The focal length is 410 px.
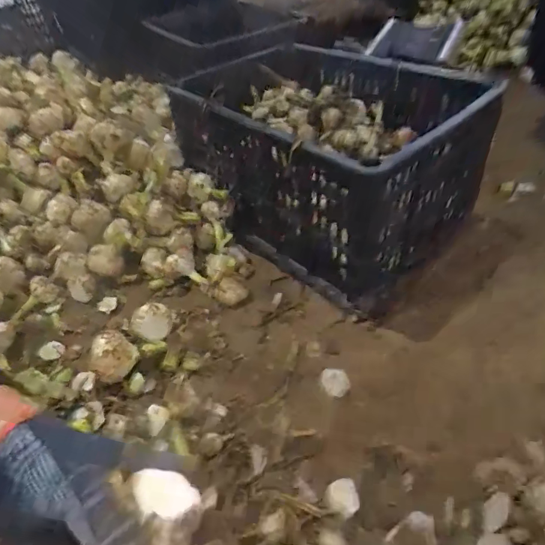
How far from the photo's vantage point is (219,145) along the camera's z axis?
0.622 meters

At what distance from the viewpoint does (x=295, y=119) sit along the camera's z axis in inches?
25.90

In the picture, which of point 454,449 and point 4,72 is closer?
point 454,449

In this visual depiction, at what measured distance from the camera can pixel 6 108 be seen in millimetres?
725

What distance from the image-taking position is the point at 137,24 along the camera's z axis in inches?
40.08

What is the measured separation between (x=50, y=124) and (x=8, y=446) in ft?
2.175

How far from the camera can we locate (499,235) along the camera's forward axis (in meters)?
0.681

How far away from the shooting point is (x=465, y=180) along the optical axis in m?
0.590

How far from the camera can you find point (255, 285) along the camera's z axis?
2.084ft

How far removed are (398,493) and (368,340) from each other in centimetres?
18.8

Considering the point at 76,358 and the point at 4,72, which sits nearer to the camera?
the point at 76,358

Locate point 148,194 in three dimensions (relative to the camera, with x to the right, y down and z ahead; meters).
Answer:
(-0.202, -0.127, 0.663)

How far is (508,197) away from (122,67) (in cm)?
110.2

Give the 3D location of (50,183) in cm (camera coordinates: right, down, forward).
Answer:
(-39.8, -15.9, 72.7)

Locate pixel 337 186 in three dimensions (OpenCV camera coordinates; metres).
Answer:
(0.085, -0.112, 0.527)

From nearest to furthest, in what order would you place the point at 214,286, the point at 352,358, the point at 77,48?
1. the point at 352,358
2. the point at 214,286
3. the point at 77,48

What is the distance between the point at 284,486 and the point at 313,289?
0.278 metres

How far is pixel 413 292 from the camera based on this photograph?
0.580 m

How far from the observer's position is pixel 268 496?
41.7 cm

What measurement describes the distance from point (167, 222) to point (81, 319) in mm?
199

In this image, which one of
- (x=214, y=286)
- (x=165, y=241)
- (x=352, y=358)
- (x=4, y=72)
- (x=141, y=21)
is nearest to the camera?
(x=352, y=358)

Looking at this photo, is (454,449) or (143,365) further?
(143,365)

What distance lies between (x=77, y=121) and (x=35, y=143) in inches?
3.65
